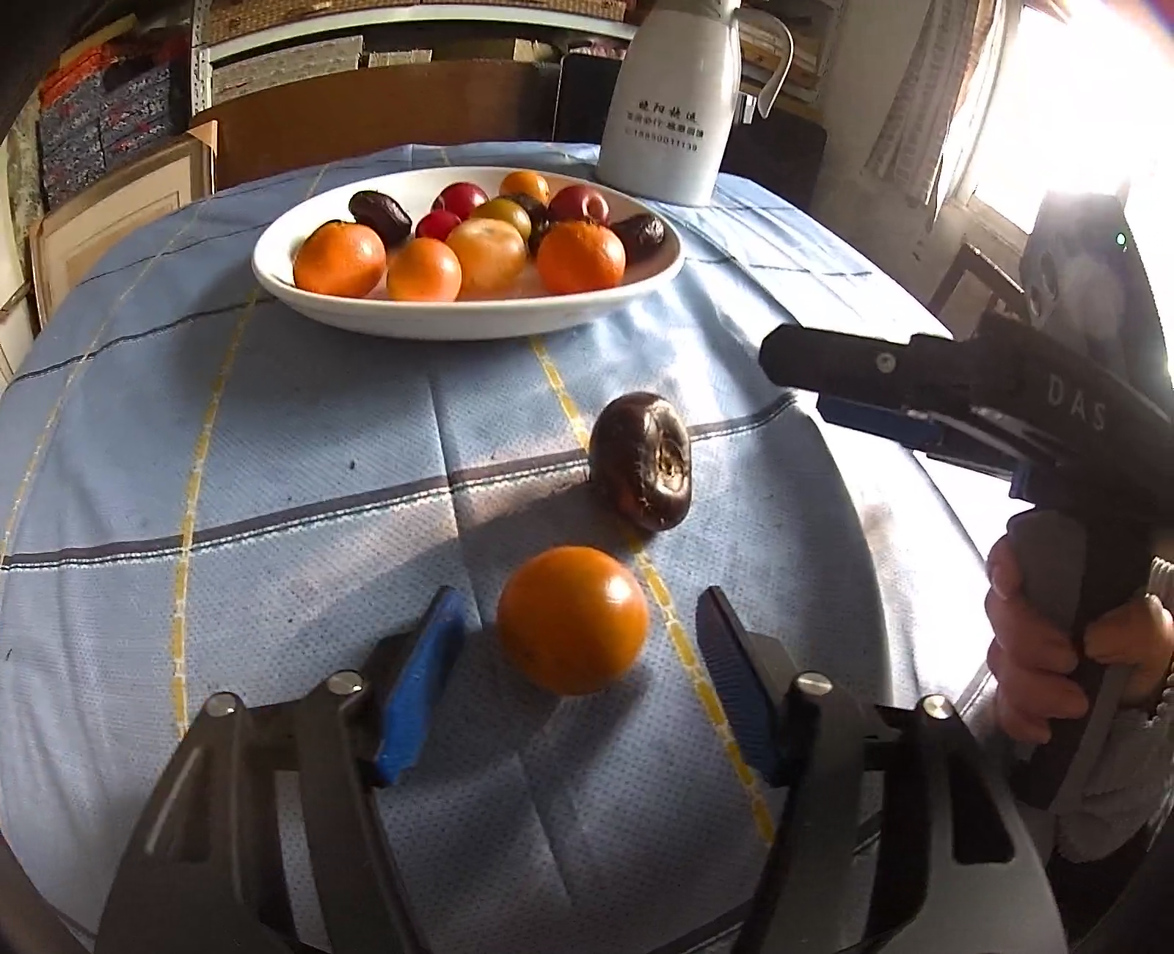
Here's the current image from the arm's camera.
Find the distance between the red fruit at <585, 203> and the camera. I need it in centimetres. Approximately 25.3 centimetres.
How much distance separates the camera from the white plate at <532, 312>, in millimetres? The depth is 164 millimetres.
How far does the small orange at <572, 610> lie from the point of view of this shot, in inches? The camera is 3.8 inches from the small orange at <572, 610>.
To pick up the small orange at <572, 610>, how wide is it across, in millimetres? My estimate is 35 millimetres.
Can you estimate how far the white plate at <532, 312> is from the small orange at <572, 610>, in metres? The distance is about 0.116 metres.
